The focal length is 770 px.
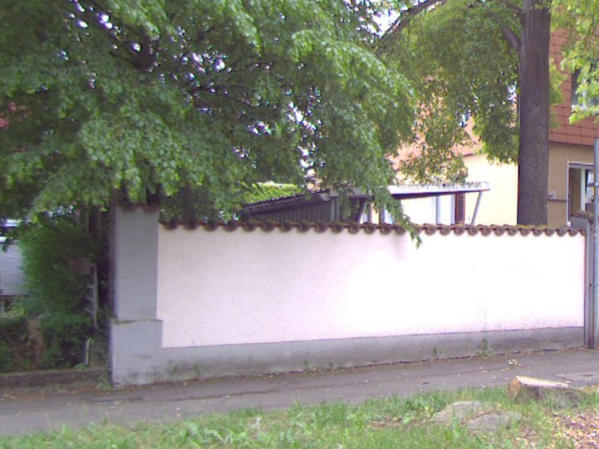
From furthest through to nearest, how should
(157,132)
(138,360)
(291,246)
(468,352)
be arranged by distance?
(468,352)
(291,246)
(138,360)
(157,132)

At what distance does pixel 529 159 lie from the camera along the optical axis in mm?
12260

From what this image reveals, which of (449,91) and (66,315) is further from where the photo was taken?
(449,91)

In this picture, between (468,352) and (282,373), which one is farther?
(468,352)

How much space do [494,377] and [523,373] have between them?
40cm

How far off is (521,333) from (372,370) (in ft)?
8.35

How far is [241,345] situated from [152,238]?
156 cm

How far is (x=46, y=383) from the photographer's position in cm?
890

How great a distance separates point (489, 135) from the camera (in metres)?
14.6

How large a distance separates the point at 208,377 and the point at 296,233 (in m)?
1.91

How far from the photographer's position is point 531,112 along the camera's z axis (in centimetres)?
1234

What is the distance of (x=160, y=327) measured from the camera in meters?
9.23

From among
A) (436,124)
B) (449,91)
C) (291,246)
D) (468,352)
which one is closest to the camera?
(291,246)

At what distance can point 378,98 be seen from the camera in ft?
27.2

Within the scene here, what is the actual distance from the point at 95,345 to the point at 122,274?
2.75 feet

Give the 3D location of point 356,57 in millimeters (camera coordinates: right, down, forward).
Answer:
(545, -1521, 7396)

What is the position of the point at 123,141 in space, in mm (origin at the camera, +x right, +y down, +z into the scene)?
(-1526, -724, 7552)

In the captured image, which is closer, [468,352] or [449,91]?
[468,352]

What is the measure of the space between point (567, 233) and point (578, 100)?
12831 mm

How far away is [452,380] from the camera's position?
28.5 ft

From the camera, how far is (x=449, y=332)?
1037 cm

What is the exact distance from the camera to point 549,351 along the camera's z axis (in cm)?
1047

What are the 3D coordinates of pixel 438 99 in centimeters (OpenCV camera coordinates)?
(274, -240, 1522)
